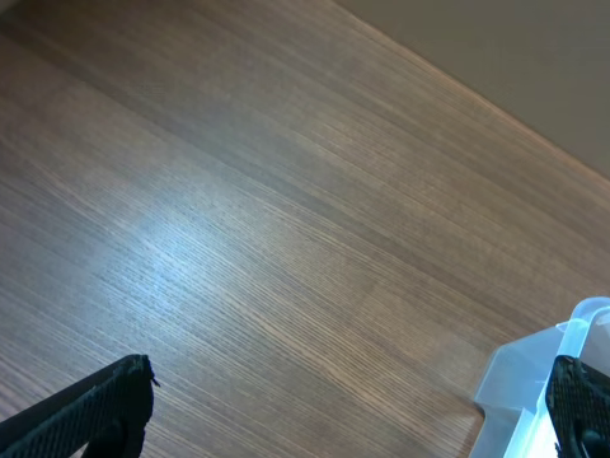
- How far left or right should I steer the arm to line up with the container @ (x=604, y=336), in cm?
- Right: 18.9 cm
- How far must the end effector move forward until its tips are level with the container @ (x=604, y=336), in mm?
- Approx. 172 mm
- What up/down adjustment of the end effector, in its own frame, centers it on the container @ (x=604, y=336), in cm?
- Down: 13.6 cm
